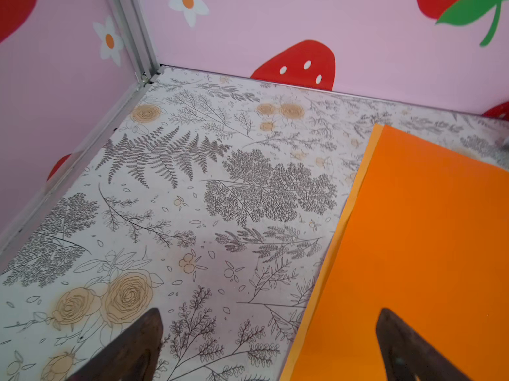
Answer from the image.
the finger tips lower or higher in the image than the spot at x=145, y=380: higher
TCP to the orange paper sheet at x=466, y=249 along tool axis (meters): 0.114
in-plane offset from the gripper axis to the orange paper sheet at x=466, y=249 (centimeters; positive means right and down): [20.4, 6.1]
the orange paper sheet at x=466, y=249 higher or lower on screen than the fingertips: higher
